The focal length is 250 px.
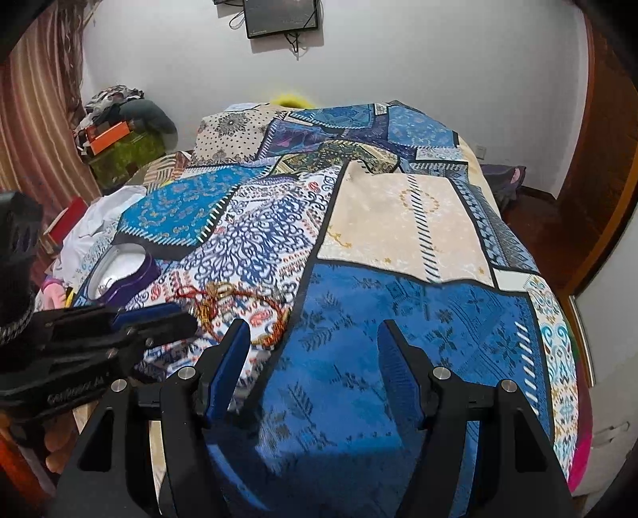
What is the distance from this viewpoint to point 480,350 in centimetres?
13.6

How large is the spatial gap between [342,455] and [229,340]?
7.5 cm

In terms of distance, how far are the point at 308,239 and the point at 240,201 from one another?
0.16 m

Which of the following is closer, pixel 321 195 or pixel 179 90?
pixel 321 195

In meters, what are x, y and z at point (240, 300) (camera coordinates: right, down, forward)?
(-0.053, 0.028, 0.178)

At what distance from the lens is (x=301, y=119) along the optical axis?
650 millimetres

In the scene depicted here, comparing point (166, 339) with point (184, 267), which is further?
point (184, 267)

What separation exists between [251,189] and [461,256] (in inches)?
11.47

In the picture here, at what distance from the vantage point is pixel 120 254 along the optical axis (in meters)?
0.26

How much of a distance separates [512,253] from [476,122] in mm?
1493

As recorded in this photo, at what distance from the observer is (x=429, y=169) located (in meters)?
0.47

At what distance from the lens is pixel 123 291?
220mm

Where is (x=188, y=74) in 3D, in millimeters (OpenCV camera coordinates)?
(-800, -1241, 1105)

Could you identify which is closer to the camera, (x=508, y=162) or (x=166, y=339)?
(x=166, y=339)

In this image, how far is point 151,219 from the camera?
0.33 meters

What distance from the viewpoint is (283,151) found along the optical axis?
2.005 feet

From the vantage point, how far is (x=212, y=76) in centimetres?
112.9

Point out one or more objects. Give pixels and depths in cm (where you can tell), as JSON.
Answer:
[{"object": "bracelets", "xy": [246, 303]}, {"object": "wall screen", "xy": [280, 16]}, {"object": "curtain", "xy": [35, 140]}, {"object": "box", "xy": [143, 275], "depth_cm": 23.0}]
